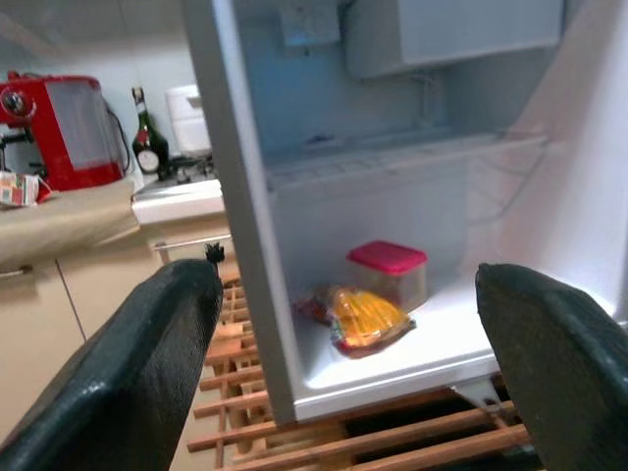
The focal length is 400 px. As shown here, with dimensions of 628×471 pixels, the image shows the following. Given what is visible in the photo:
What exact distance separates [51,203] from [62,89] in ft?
0.995

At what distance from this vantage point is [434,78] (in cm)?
67.2

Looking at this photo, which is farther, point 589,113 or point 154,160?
point 154,160

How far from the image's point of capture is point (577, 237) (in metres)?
0.471

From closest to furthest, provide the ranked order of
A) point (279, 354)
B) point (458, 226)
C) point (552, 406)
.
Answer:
point (552, 406)
point (279, 354)
point (458, 226)

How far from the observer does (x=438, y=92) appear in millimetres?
680

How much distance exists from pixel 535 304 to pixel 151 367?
0.069 meters

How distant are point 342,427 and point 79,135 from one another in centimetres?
97.7

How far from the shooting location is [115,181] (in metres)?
1.086

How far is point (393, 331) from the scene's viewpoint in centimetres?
44.8

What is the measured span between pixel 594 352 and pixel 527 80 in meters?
0.538

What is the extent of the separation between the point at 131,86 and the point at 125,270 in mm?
583

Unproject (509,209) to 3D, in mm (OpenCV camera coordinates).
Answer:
(284, -39, 583)

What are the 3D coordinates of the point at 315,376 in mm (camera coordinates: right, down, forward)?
(0, 146, 417)

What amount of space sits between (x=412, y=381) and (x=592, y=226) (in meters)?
0.269

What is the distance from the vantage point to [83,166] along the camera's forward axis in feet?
3.359

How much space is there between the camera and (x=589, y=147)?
1.424ft

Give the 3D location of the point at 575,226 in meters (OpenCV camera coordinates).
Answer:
(0.308, -0.012, 0.470)

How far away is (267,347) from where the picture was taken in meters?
0.378

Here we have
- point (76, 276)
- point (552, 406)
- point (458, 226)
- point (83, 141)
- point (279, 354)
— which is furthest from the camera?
point (83, 141)

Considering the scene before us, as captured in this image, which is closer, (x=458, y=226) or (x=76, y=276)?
(x=458, y=226)

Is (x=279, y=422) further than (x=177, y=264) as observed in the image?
Yes

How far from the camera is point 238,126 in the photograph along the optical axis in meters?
0.319
